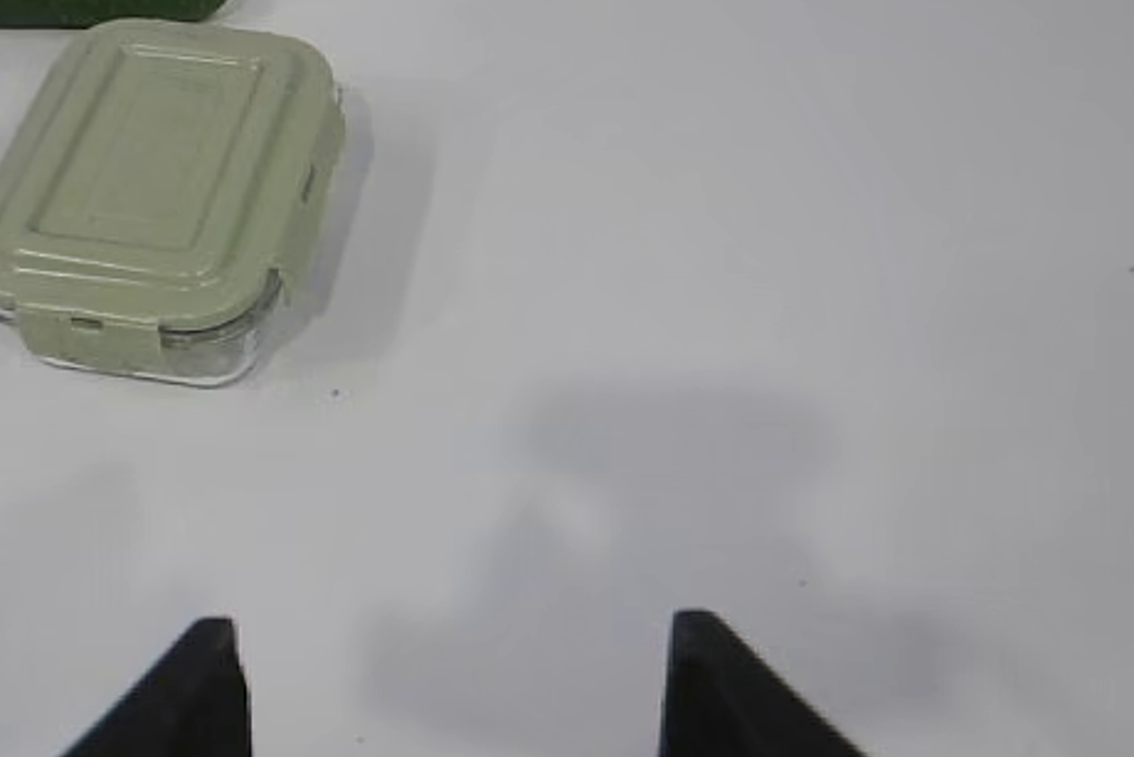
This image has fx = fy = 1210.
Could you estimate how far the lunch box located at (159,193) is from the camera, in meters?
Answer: 0.401 meters.
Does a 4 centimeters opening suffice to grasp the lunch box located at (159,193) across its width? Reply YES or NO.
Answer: NO.
